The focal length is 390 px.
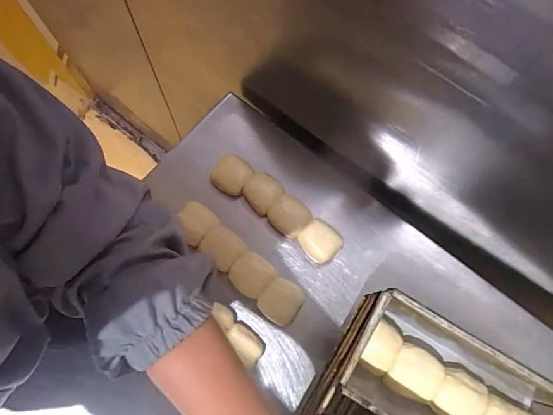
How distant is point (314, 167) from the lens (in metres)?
0.58

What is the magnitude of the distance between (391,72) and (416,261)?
0.34 meters

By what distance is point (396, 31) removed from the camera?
1.843ft

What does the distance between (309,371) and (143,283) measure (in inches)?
11.86

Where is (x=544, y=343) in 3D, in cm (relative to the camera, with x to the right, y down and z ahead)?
(35.2, 17.9, 50.8)

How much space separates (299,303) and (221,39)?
0.39 m

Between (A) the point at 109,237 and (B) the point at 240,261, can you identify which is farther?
(B) the point at 240,261

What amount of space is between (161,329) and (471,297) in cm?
43.1

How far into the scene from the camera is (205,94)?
760 mm

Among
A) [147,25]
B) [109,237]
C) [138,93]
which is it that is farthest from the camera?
[138,93]

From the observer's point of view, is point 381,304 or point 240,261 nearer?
point 381,304

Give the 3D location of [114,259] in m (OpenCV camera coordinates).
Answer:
(-0.120, 0.039, 0.287)

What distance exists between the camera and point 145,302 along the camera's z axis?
0.916ft

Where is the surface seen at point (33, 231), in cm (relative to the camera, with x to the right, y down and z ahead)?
(-16.5, 1.6, 26.4)

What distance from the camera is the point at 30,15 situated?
3.338ft

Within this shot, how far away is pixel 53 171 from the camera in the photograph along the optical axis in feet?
0.83

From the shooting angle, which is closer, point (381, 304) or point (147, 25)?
point (381, 304)

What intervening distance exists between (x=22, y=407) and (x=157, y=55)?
604 millimetres

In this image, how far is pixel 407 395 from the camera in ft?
1.27

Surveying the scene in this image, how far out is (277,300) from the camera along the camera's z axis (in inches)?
19.99

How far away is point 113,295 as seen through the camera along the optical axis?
0.28 metres

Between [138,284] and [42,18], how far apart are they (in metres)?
1.05

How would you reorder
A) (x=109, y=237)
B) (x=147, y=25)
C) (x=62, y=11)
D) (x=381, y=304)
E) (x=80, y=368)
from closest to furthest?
(x=109, y=237), (x=381, y=304), (x=80, y=368), (x=147, y=25), (x=62, y=11)
